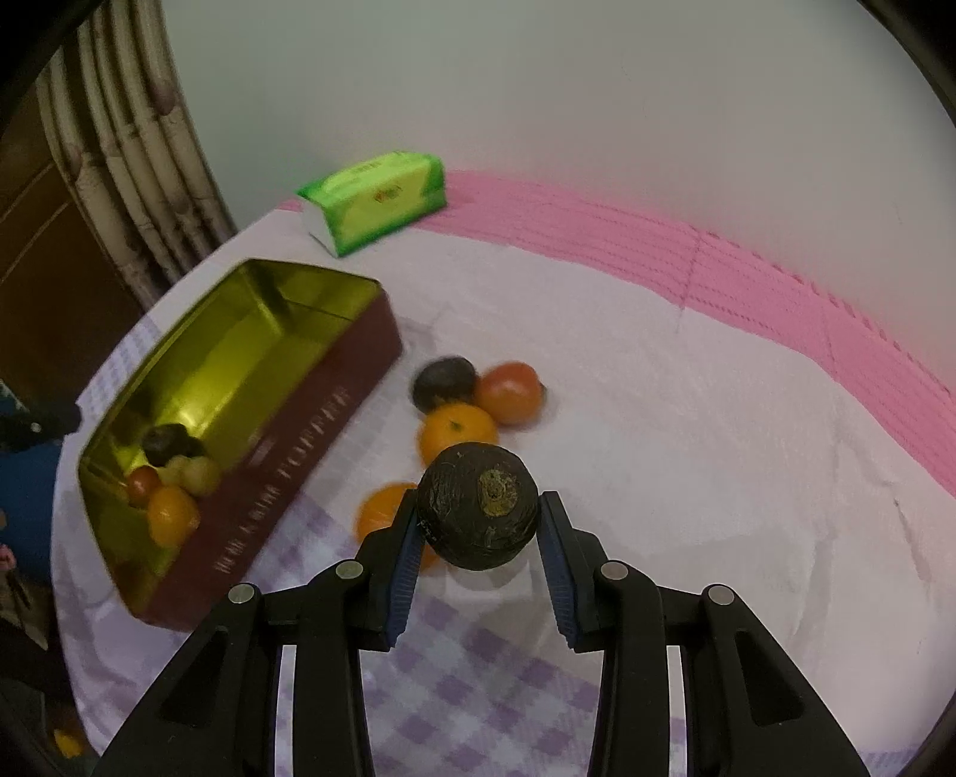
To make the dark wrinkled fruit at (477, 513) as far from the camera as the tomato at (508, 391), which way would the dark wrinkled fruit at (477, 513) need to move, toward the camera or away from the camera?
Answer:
away from the camera
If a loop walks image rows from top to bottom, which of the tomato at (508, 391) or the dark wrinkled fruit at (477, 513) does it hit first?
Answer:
the tomato
